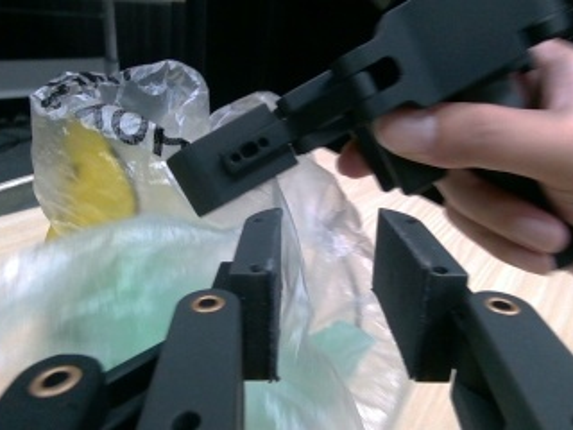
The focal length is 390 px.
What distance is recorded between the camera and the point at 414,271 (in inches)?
3.15

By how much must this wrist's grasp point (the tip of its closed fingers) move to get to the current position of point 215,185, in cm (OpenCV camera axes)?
(-3.6, -1.8, 2.0)

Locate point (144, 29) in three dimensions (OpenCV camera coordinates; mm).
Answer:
(-792, -1033, 2174)

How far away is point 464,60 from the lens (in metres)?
0.109

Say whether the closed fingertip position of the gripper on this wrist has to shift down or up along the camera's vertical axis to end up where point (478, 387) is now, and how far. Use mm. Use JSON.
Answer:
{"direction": "down", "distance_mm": 23}

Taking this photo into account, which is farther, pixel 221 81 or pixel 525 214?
pixel 221 81

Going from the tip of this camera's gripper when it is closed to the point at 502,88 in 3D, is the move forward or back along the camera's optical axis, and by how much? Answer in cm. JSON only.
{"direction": "forward", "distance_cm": 2.1}

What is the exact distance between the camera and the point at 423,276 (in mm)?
76

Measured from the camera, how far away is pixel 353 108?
0.379ft

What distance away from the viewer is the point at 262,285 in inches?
2.92

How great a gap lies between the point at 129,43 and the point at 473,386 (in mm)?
2485

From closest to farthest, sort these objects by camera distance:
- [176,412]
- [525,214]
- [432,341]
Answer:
[176,412]
[432,341]
[525,214]

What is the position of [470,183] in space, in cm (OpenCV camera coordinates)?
(6.9, -1.2, 14.3)

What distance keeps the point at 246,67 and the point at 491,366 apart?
1.498m

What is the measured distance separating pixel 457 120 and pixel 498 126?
0.012 m

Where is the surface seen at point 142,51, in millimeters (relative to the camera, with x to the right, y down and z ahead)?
(-823, -938, 2234)

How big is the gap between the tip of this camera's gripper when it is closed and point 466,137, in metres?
0.053

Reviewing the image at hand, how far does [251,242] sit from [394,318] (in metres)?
0.038

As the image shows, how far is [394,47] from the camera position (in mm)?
106

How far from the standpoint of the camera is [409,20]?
0.341 feet

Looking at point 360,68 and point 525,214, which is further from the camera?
point 525,214

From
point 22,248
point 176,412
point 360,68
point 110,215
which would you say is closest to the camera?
point 176,412

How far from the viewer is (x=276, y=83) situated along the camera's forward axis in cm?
142.8

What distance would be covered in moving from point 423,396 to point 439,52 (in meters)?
0.275

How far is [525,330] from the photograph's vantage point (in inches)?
2.44

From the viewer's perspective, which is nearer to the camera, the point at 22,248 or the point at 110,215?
the point at 110,215

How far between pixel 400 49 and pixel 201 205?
3.12 inches
